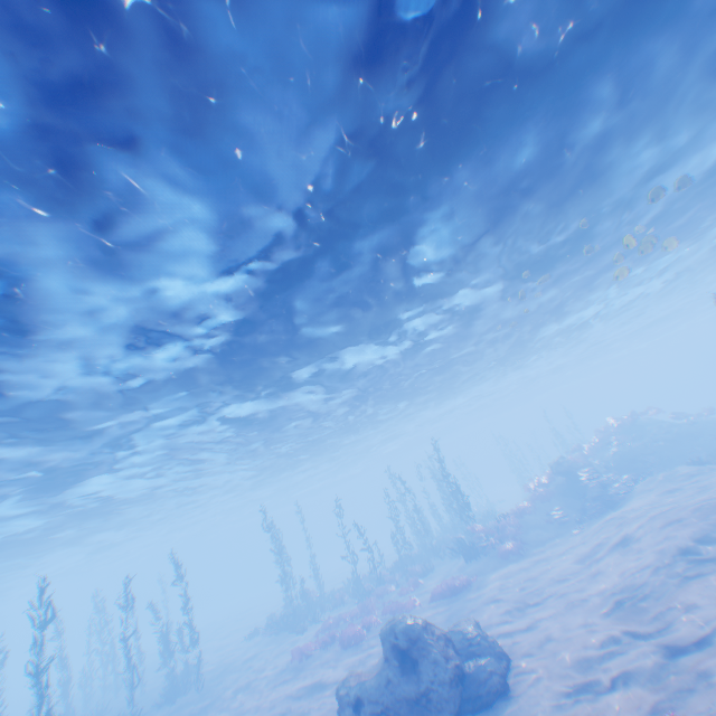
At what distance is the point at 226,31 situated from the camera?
5.55 metres

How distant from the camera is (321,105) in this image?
705 cm

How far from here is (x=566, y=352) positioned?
42.2 m

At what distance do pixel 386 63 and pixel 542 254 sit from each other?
1260 centimetres

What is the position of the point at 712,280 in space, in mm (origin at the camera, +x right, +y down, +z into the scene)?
(35637, -7826, 36031)

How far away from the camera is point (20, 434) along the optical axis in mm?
13672

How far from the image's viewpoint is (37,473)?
57.0 ft

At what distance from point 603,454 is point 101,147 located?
111 feet

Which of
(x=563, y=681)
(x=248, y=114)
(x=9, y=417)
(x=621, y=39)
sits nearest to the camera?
(x=248, y=114)

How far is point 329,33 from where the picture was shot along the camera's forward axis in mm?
6047

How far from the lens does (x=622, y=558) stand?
13125mm

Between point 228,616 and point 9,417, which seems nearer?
point 9,417

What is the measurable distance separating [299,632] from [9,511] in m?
18.8

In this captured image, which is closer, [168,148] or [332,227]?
[168,148]

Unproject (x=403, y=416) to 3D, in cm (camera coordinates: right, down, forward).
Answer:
(502, 651, 3969)

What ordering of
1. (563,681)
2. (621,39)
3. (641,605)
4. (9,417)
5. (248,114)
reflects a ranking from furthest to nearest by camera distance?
1. (9,417)
2. (641,605)
3. (563,681)
4. (621,39)
5. (248,114)

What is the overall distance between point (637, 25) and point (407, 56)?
18.7 feet

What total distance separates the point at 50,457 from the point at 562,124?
2335 cm

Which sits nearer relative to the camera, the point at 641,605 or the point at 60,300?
the point at 60,300

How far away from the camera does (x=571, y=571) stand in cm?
1505

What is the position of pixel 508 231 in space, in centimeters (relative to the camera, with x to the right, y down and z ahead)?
(575, -485, 1367)

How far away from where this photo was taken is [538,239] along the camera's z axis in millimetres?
15188

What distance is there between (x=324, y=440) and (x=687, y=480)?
86.6 feet
